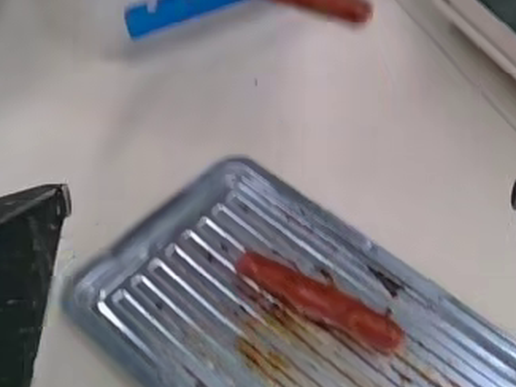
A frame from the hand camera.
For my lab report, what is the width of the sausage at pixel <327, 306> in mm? 20 millimetres.
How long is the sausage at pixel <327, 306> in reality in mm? 92 millimetres.
